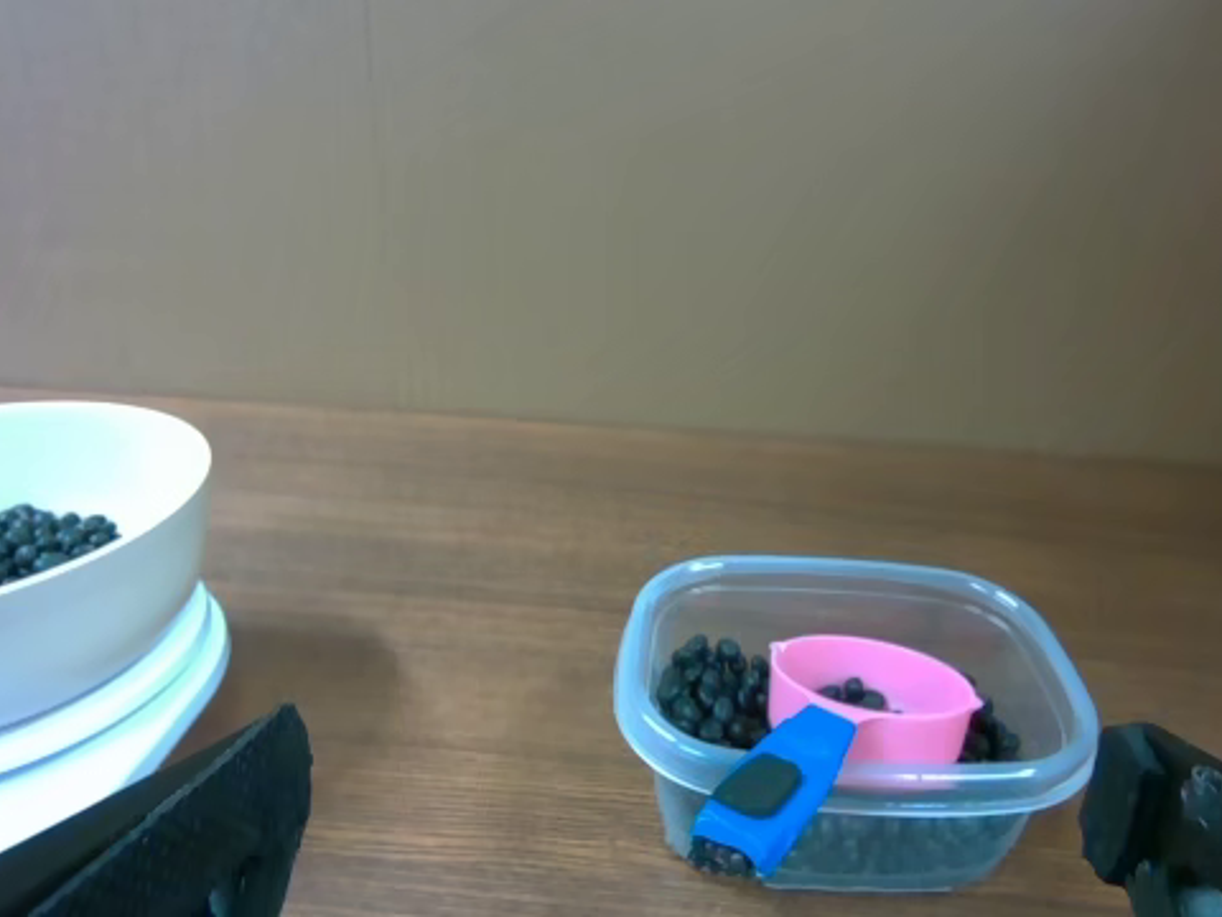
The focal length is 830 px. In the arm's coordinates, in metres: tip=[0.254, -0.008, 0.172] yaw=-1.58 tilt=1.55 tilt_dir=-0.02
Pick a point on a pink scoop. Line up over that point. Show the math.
Pink scoop: at (915, 737)
Spot straight below the gripper: below the picture
Offset right in the picture ≈ 0.074 m
Offset up in the picture ≈ 0.129 m
Picture right, in the arm's axes = (cos(yaw), sin(yaw)) = (cos(-1.58), sin(-1.58)) = (-0.009, -1.000)
Picture up, in the arm's axes = (-sin(yaw), cos(yaw)) = (1.000, -0.009)
Move = offset right · picture right + offset up · picture up = 0.074 · (-0.009, -1.000) + 0.129 · (1.000, -0.009) = (0.128, -0.075) m
Target = tip + move = (0.254, -0.008) + (0.128, -0.075) = (0.382, -0.083) m
Length of the move = √(0.128² + (-0.075)²) = 0.148 m
Lined up before moving (within 0.02 m)? 0.148 ≥ 0.02, so no
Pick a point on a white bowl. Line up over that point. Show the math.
White bowl: at (16, 648)
Spot straight below the gripper: below the picture
Offset right in the picture ≈ -0.210 m
Offset up in the picture ≈ 0.133 m
Picture right, in the arm's axes = (cos(yaw), sin(yaw)) = (cos(-1.58), sin(-1.58)) = (-0.009, -1.000)
Picture up, in the arm's axes = (-sin(yaw), cos(yaw)) = (1.000, -0.009)
Move = offset right · picture right + offset up · picture up = -0.210 · (-0.009, -1.000) + 0.133 · (1.000, -0.009) = (0.135, 0.209) m
Target = tip + move = (0.254, -0.008) + (0.135, 0.209) = (0.389, 0.201) m
Length of the move = √(0.135² + 0.209²) = 0.249 m
Lined up before moving (within 0.02 m)? 0.249 ≥ 0.02, so no
